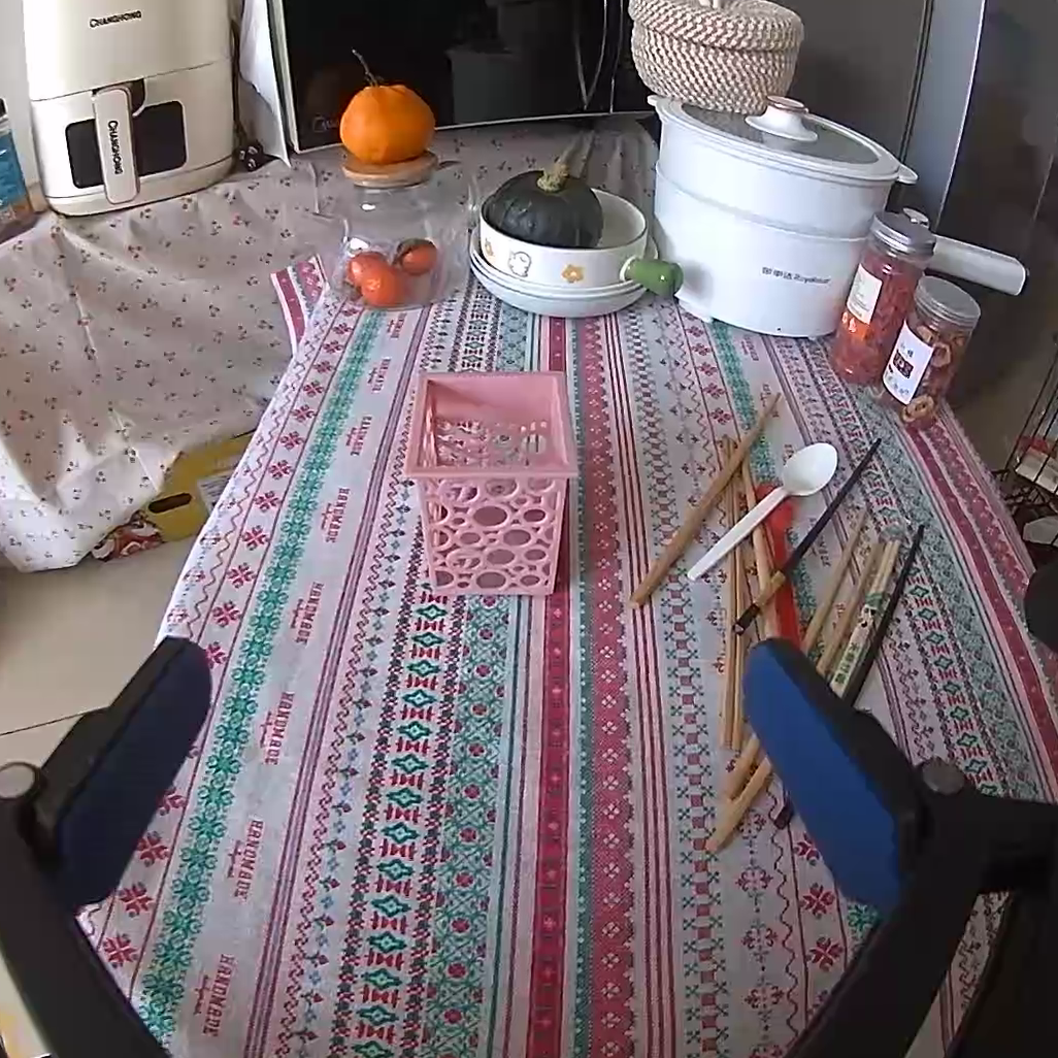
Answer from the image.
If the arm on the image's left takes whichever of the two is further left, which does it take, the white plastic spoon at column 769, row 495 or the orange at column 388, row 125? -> the orange
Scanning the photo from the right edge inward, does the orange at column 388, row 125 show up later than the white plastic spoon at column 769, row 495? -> yes
